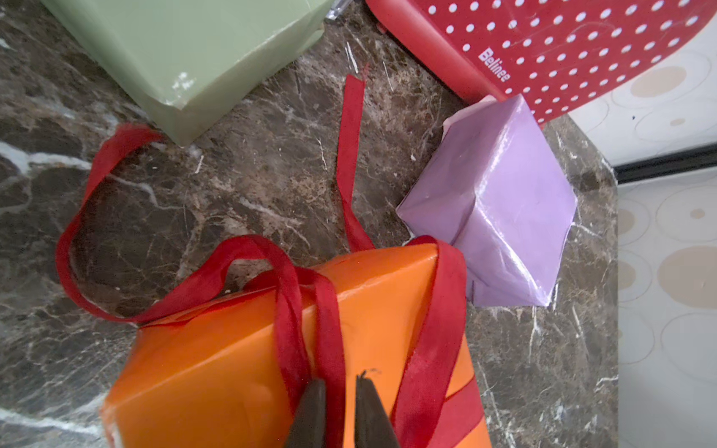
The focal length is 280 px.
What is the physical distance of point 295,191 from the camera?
0.710 ft

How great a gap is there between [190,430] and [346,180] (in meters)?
0.194

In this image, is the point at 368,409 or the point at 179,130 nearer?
the point at 368,409

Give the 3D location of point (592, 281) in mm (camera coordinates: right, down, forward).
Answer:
(392, 91, 506)

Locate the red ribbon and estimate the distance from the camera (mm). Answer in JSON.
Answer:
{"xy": [287, 320], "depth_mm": 95}

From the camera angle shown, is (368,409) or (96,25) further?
(96,25)

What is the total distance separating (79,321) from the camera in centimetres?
13.7

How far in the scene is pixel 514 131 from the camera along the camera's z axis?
25.2 cm

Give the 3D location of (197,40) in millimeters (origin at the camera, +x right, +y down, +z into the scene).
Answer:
(-76, -80, 131)

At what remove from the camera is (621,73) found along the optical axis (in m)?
0.296

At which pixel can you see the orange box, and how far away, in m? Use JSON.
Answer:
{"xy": [208, 376], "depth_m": 0.079}

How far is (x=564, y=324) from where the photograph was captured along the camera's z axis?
433mm

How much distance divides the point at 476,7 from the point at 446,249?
22.1 centimetres

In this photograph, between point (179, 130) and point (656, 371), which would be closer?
point (179, 130)

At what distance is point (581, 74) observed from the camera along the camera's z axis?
0.297m

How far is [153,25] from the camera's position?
0.121m

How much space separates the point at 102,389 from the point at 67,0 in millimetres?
172

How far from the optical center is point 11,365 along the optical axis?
12.1cm

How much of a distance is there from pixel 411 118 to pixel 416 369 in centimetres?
24.4
